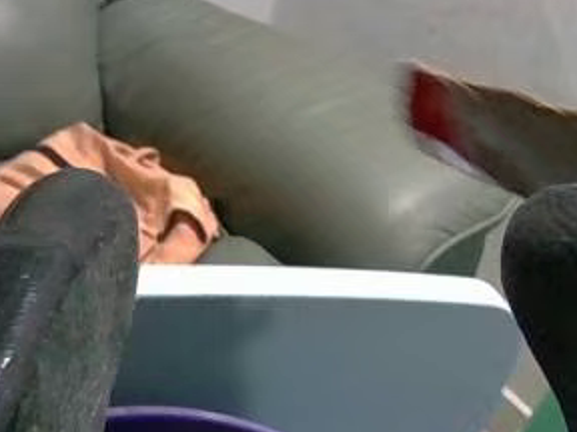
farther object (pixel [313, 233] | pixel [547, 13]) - Pixel [547, 13]
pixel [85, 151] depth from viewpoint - 35 in
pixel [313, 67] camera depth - 36 in
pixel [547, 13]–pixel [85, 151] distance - 25 in
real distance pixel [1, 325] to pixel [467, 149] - 6 in
